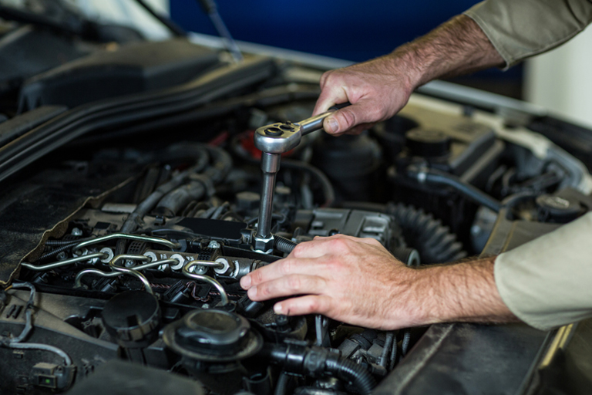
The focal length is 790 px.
(1) Tell me how wide the black round cap located at 132,318 is. Roughly is fine.
Solution: 5 centimetres.
(2) How far back from the lens is the black round cap located at 132,318? Roughly is fine.
Solution: 70 centimetres.
(3) What's the camera depth reading for the curved metal tubing located at 127,238? Roughly is fine.
Solution: 80 centimetres.
